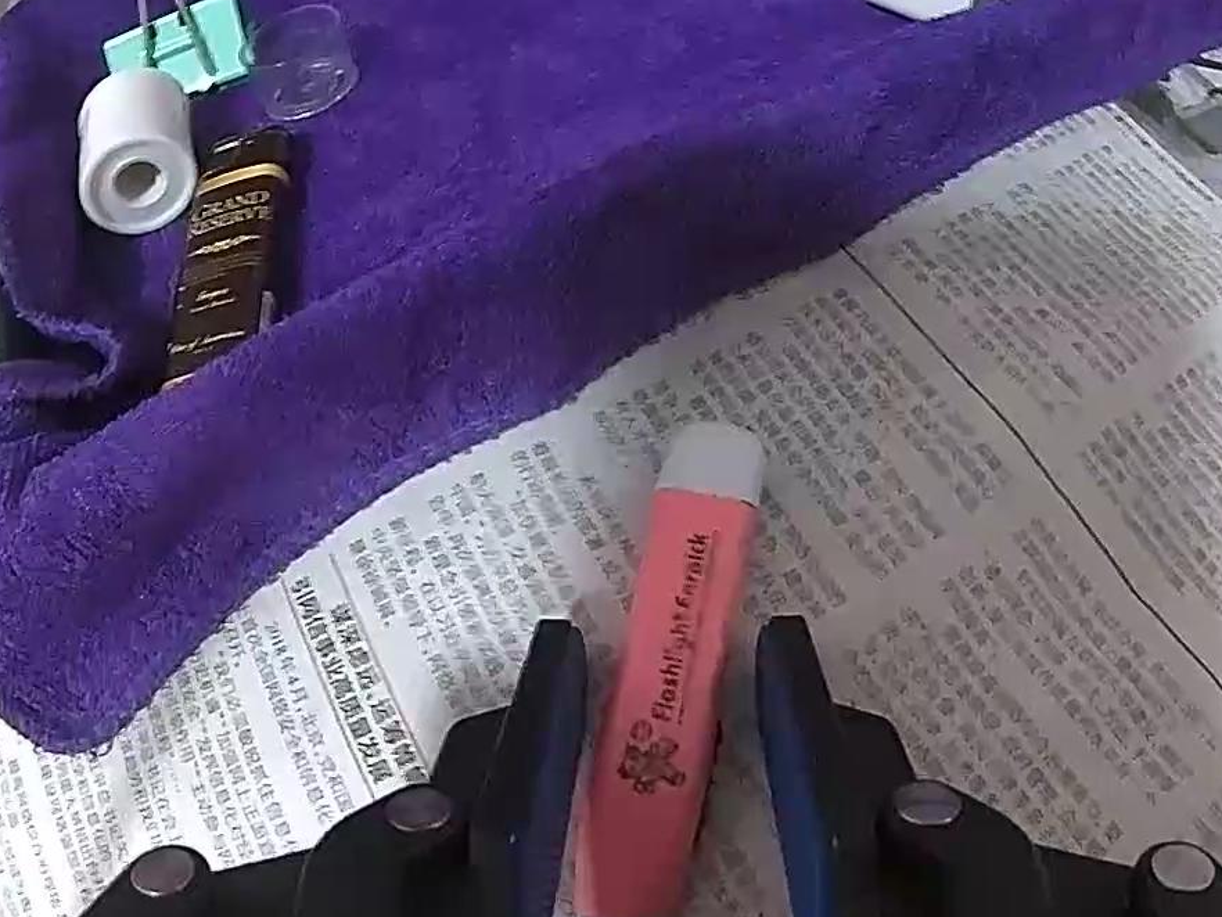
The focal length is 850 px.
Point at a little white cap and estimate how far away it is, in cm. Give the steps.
Position in the image: (710, 459)
Opposite edges: (665, 450), (763, 468)
Apparent span = sqrt((763 - 665)^2 + (468 - 450)^2) = 100 px
Physical span: about 1.6 cm
Distance = focal length * physical span / apparent span = 850 * 1.6 / 100 = 13.6 cm
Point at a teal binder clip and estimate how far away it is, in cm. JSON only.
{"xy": [194, 46], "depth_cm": 18.8}
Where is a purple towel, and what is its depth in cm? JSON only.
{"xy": [632, 96], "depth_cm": 18.4}
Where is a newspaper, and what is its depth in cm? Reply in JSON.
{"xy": [1071, 421], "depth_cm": 14.4}
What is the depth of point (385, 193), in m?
0.172
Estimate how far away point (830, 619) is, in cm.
12.9
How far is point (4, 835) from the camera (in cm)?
10.8
